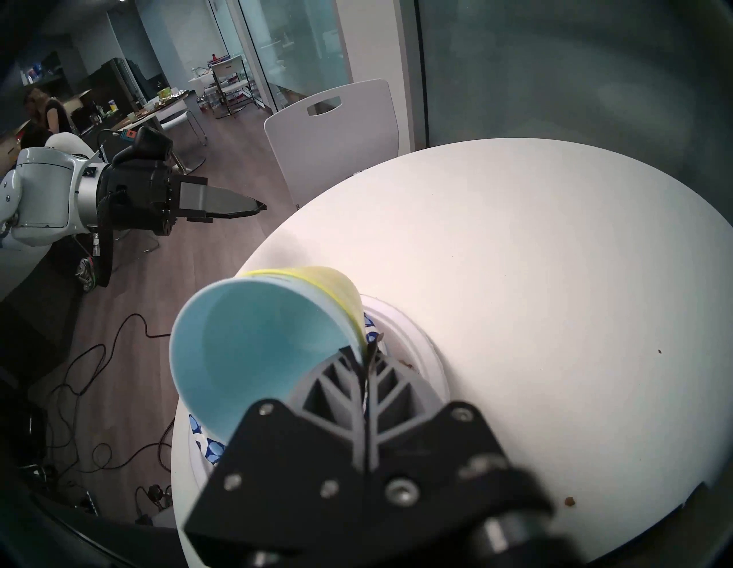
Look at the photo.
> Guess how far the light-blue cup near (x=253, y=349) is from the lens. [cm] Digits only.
15.7
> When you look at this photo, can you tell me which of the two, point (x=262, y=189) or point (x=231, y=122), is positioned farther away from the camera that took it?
point (x=231, y=122)
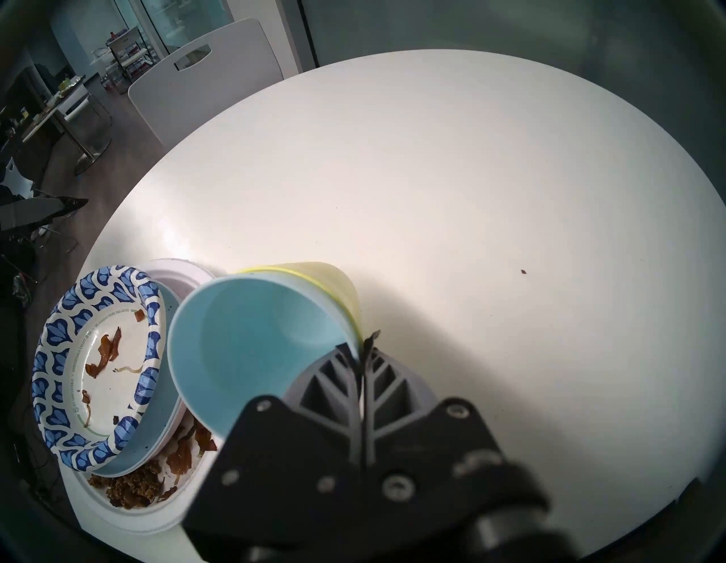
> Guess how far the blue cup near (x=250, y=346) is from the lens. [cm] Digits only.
15.7
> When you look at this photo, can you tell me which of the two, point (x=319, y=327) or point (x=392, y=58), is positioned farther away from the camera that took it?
point (x=392, y=58)
